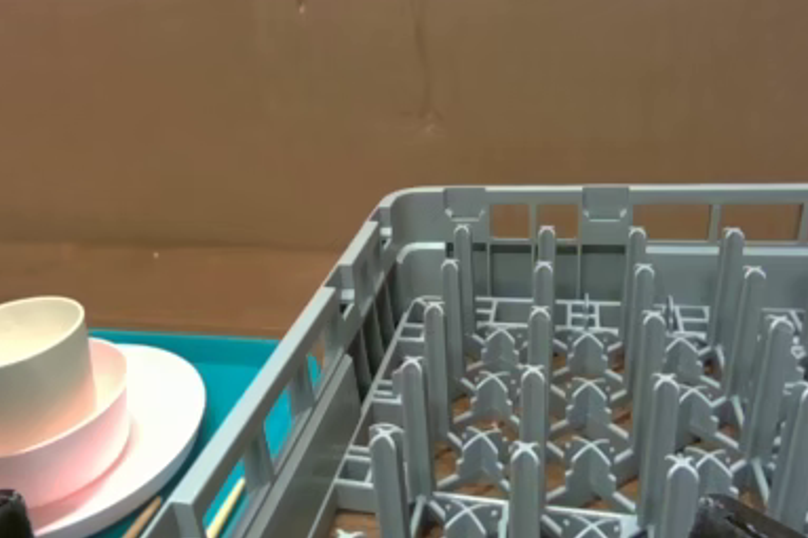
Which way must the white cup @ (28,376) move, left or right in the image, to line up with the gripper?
right
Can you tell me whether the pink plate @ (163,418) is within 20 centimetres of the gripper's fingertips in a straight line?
nope
